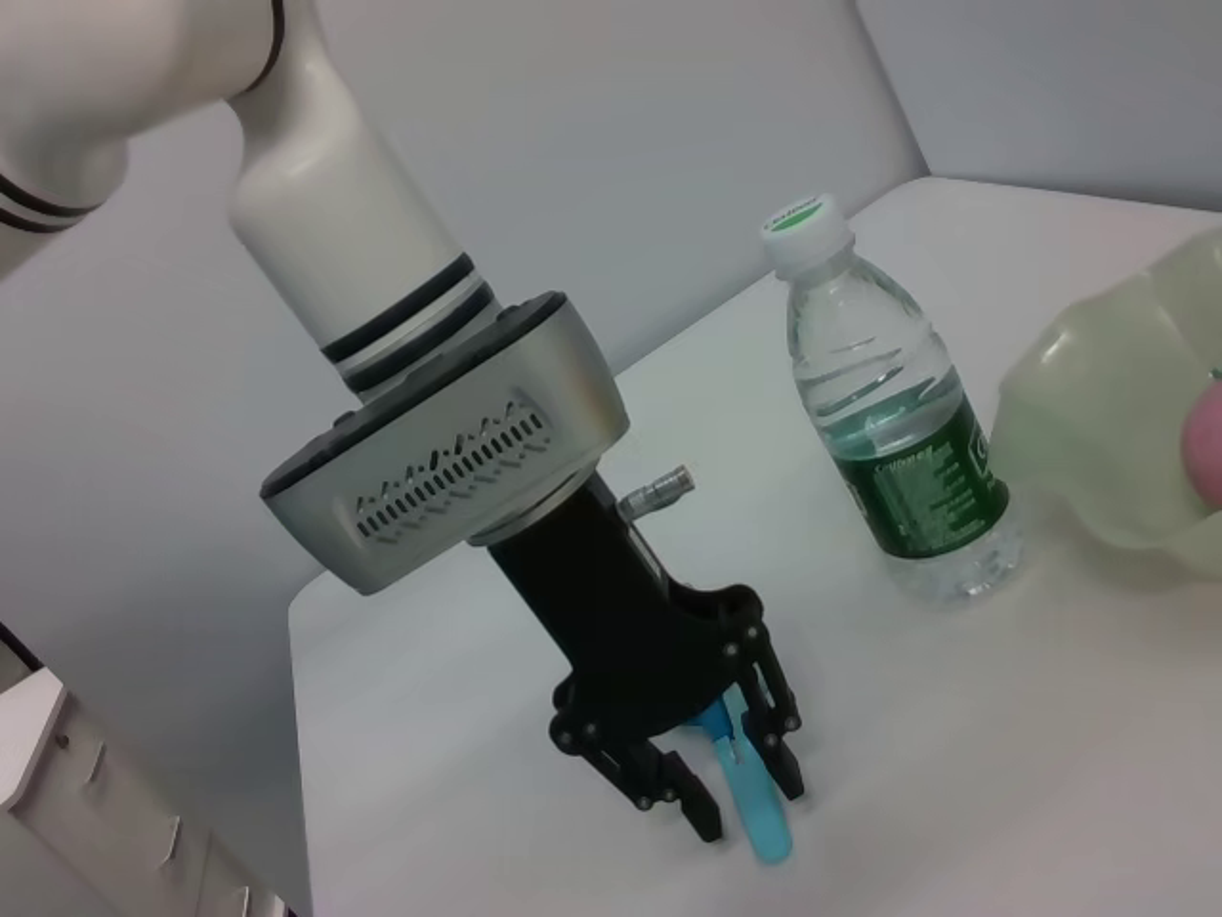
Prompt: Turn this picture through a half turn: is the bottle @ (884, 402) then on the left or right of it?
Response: left

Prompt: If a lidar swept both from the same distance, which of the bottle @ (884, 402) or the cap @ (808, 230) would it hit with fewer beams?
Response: the cap

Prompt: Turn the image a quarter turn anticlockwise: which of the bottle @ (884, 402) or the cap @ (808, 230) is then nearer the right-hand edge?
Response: the bottle

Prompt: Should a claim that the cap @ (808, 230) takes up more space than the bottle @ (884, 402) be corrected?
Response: yes

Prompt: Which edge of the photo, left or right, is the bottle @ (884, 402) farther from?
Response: left

